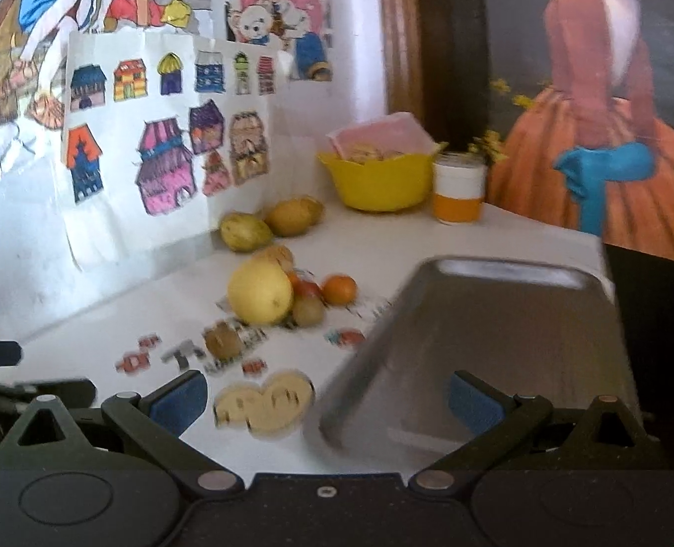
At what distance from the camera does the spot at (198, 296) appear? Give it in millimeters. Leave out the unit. 374
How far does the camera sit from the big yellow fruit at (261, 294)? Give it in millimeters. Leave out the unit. 299
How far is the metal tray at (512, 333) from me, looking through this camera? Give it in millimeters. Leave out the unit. 287
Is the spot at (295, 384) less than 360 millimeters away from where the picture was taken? yes
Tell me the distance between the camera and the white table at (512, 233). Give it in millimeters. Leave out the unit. 520
